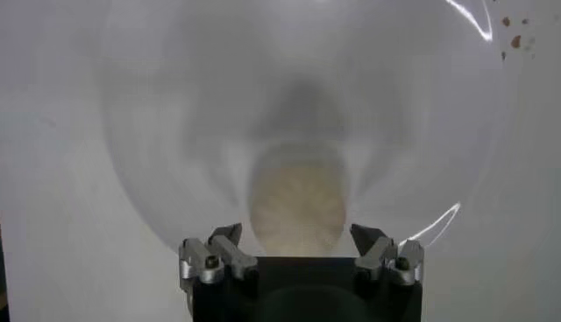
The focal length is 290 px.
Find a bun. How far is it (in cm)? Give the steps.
Location: (298, 210)
Edges: (251, 210), (344, 210)
Span in pixels = 344 - 251 = 93 px
True span ≈ 8.2 cm
Depth = focal length × true span / span in pixels = 290 × 8.2 / 93 = 25.6 cm
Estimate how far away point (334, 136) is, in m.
0.251
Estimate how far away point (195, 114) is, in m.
0.237
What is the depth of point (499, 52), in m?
0.257
